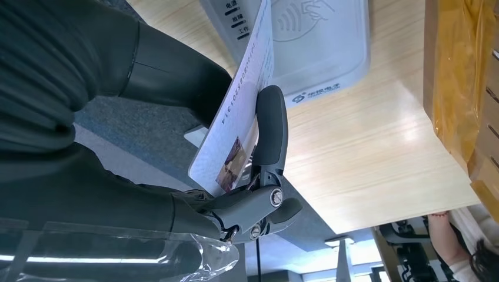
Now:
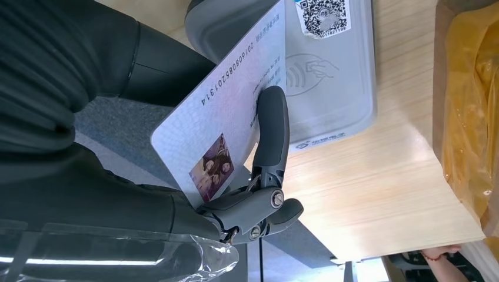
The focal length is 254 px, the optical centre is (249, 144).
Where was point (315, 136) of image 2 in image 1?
[311, 86]
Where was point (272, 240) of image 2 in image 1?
hidden
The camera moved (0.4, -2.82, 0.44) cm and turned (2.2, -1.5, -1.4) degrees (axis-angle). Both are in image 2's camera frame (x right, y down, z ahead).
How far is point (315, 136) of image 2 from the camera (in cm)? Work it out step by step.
Same point in image 1: (311, 86)
Lens distortion: small
Without the rotation = (311, 86) rotated by (-2.2, 1.5, 1.4) degrees = (319, 97)
Shift in y = 97 − 136 = -39 px
Pixels from centre = 97 − 144 = -47 px
Depth = (focal length × move down − pixels from centre × move ahead) / shift = (254 × (-2.82) − (-47) × 0.44) / (-39) = (-716.28 − (-20.68)) / (-39) = -695.6 / (-39) = 17.8 cm
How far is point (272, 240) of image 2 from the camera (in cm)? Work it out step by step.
Same point in image 1: hidden, so can't triangulate
Depth by eye ≈ 258.4 cm
